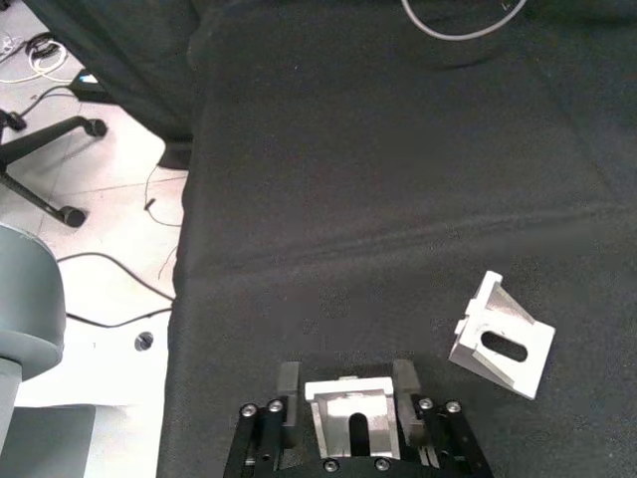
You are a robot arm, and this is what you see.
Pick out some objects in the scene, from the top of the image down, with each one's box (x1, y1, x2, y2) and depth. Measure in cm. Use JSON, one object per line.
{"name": "white cable", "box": [0, 41, 71, 84], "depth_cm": 163.4}
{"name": "black power adapter", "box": [69, 69, 115, 105], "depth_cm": 144.7}
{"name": "black office chair base", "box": [0, 117, 107, 228], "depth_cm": 119.1}

